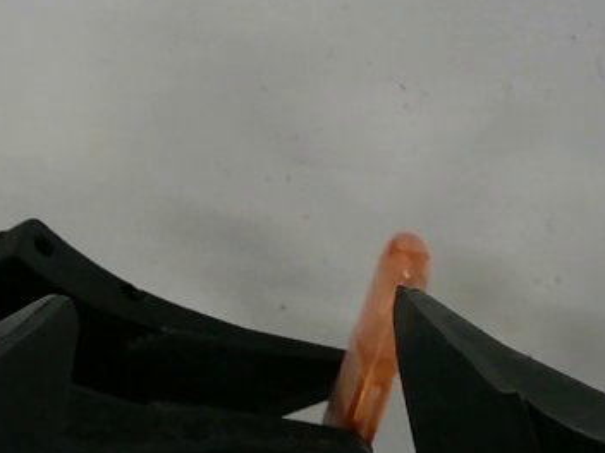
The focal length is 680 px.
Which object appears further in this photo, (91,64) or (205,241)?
(91,64)

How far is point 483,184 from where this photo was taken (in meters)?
0.247

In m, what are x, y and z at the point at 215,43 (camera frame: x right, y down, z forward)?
(-0.044, -0.091, 0.336)

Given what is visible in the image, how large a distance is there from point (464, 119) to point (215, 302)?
0.176m

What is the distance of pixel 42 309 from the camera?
12.8cm

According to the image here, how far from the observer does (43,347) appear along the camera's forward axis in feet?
0.403

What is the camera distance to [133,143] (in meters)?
0.399

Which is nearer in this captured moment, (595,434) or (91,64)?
(595,434)

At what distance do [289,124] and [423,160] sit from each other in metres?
0.073

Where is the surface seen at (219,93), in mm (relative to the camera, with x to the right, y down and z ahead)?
(-42, -67, 339)

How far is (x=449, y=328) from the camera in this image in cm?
11.8

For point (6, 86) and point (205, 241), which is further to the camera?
point (6, 86)

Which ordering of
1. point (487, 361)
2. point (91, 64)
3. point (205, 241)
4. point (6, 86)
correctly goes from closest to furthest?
point (487, 361) → point (205, 241) → point (91, 64) → point (6, 86)

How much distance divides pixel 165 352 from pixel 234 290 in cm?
14.0

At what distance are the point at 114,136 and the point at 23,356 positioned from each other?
0.317 meters

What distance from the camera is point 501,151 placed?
24.0 cm

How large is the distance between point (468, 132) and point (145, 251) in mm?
227

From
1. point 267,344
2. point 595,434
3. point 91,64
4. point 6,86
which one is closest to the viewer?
point 595,434

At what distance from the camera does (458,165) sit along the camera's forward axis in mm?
253

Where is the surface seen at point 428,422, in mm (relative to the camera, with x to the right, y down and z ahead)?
(22, 35, 122)

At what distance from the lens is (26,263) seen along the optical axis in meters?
0.198

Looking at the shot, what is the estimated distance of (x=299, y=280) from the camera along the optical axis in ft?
1.043

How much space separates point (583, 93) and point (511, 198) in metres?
0.042
